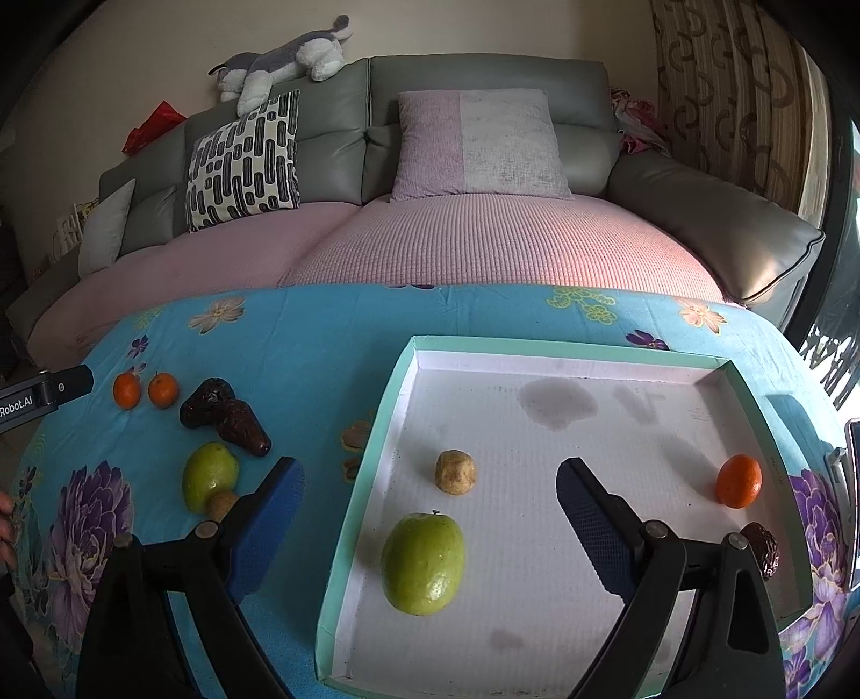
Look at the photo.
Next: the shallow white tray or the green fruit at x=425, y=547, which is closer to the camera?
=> green fruit
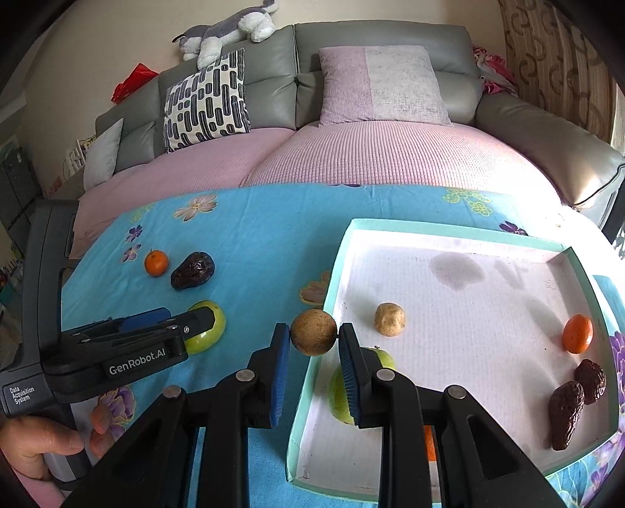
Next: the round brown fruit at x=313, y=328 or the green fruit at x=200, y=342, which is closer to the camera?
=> round brown fruit
